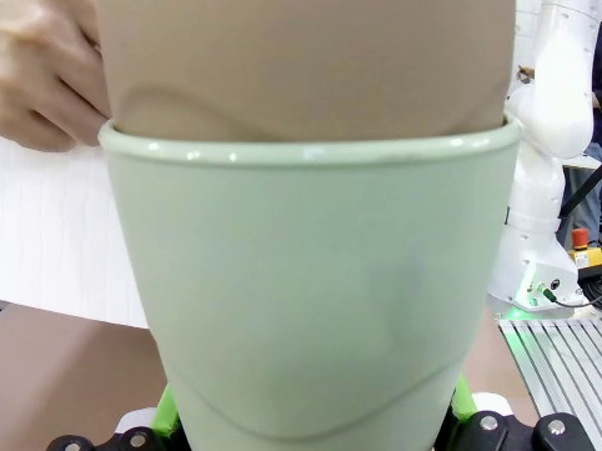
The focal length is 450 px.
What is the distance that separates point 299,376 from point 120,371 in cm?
39.5

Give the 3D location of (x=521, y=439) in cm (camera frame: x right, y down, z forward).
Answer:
(5.3, 5.0, 9.0)

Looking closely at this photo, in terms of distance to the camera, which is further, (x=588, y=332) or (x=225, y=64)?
(x=588, y=332)

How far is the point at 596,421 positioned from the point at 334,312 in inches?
26.11

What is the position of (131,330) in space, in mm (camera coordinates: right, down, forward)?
(-186, 116, 468)

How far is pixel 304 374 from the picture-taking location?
0.233 feet

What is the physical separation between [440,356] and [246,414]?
37mm

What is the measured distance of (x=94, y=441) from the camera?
1.041 feet

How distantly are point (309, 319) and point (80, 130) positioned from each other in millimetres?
167

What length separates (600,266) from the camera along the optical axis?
0.850 m

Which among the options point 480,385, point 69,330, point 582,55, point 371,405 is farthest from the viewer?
point 582,55

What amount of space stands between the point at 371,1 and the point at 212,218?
35 millimetres

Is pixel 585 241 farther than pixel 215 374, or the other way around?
pixel 585 241

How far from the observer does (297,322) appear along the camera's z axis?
66mm

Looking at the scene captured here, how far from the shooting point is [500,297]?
809mm

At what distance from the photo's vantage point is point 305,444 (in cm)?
7.9

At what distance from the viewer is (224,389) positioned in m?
0.076

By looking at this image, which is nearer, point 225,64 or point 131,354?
point 225,64

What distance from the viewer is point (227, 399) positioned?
77mm

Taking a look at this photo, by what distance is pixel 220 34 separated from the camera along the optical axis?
0.054m

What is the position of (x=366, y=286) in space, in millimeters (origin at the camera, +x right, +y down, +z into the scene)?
(9, 9, 64)

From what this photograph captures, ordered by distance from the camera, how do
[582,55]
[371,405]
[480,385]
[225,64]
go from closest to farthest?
1. [225,64]
2. [371,405]
3. [480,385]
4. [582,55]

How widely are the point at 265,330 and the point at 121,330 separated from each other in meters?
0.455
